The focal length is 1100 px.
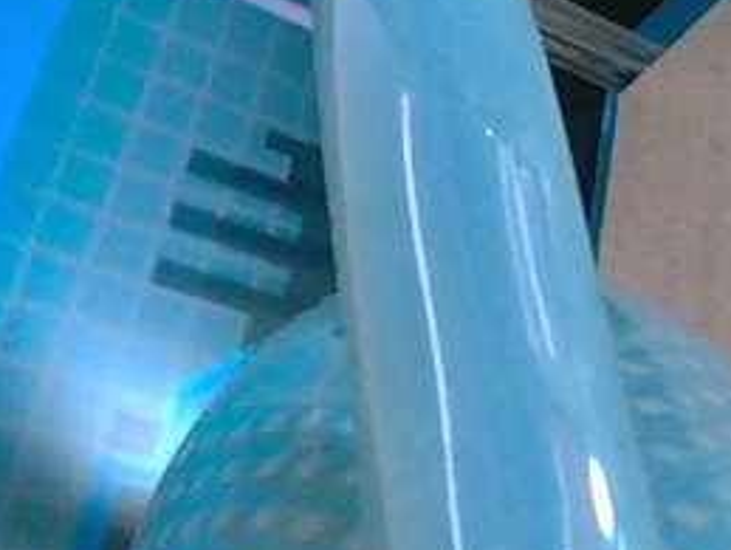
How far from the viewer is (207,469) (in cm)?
8.9

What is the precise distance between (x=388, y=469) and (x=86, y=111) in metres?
0.745

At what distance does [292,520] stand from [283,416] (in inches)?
0.54

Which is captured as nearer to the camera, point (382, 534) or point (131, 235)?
point (382, 534)

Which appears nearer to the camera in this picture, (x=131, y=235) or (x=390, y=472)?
(x=390, y=472)

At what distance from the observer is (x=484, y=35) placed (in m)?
0.065

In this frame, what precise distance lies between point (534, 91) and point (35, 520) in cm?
64.8

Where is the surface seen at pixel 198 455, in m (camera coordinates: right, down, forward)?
(-0.013, 0.015, 0.092)

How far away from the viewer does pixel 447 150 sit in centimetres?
6.1

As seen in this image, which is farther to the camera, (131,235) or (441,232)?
(131,235)

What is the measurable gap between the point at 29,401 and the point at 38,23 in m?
0.261

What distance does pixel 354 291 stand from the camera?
60 millimetres

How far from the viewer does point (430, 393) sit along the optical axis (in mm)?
56

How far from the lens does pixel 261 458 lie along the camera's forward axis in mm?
84

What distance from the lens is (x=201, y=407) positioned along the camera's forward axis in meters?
0.718

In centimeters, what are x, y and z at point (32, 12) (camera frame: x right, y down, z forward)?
(-21.8, -17.3, 78.4)

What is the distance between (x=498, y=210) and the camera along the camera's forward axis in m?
0.060

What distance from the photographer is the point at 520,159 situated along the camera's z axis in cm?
6.1

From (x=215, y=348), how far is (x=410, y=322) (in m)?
0.688

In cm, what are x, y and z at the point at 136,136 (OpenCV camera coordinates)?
(-15.0, -9.1, 77.5)

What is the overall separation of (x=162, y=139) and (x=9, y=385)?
0.649 ft
